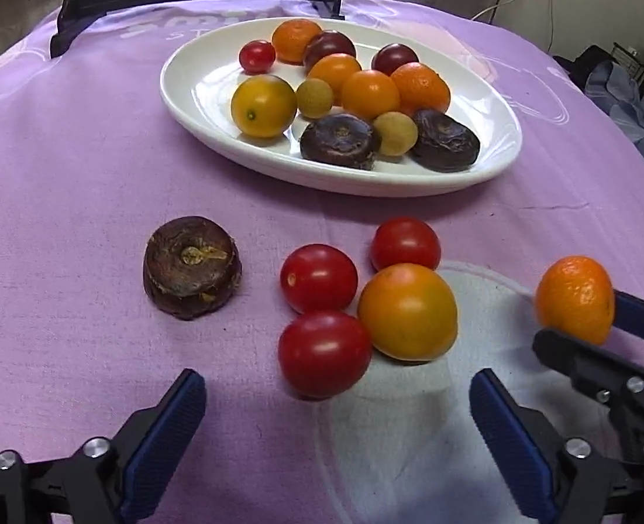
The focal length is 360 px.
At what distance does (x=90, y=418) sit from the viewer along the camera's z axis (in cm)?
10.6

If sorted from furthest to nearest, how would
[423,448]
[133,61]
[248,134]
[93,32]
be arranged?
[93,32] → [133,61] → [248,134] → [423,448]

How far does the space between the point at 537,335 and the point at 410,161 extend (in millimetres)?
129

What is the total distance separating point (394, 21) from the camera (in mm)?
399

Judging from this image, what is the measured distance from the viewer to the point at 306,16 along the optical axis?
0.374 m

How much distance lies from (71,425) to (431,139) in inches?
8.96

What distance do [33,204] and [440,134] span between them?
242mm

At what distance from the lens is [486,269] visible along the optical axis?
0.179 m

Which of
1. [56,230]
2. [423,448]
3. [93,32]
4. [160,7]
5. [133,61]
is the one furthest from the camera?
[160,7]

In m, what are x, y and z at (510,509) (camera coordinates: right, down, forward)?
(0.076, 0.100, 0.106)

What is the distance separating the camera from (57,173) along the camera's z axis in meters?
0.171

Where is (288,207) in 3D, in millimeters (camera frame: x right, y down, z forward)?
(-17, -27, 179)

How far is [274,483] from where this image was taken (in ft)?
0.349

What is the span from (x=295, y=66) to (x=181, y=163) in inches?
5.92

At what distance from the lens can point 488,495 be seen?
0.360 feet

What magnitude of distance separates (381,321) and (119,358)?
103 mm

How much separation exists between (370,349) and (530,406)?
0.088 meters

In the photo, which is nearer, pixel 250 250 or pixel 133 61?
pixel 250 250

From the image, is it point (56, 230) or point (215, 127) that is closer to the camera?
point (56, 230)

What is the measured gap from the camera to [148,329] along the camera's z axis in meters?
0.132

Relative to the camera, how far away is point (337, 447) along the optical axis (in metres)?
0.118

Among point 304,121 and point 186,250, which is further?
point 304,121

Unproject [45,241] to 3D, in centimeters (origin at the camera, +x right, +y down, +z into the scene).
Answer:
(-14.2, -1.2, 14.4)
